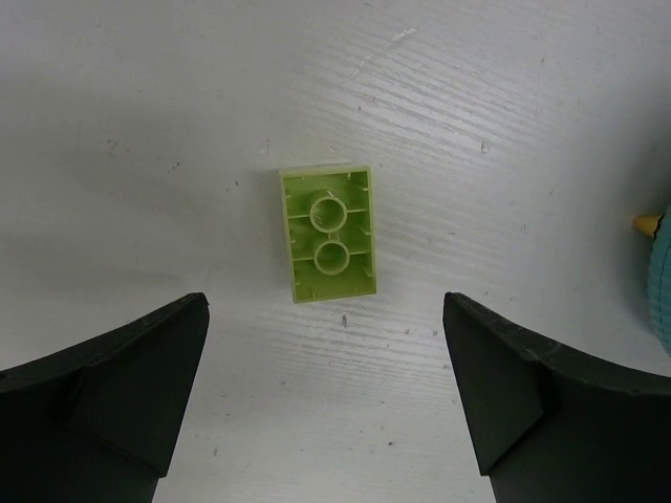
farther item, the lime green brick near <327, 233> vs pixel <438, 221> ... pixel <438, 221>
viewer distance to pixel <440, 312> ... 0.188 m
pixel <349, 135> distance to camera ... 0.160 m
distance camera to the white table near <503, 94> ... 0.164 m
straight-line distance pixel <374, 188> to the white table near <503, 94> ... 0.064 m
depth to pixel <6, 337> ... 0.162 m
pixel <374, 188> z-depth ... 0.167 m
